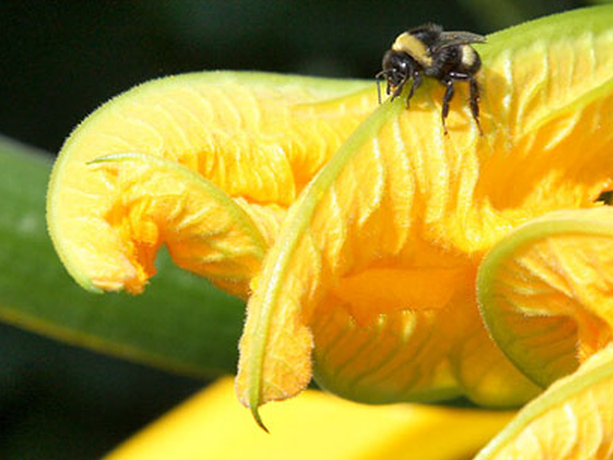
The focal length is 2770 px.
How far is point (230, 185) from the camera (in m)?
0.400
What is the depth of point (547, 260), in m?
0.392
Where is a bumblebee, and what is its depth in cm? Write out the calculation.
Position in the image: (431, 65)
Edge pixels: (382, 59), (477, 72)
Apparent size = sqrt((477 - 382)^2 + (72 - 59)^2) = 96 px
Actual size: about 1.4 cm
Depth = focal length * actual size / apparent size = 2770 * 1.4 / 96 = 40.4 cm
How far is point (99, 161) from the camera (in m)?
0.389
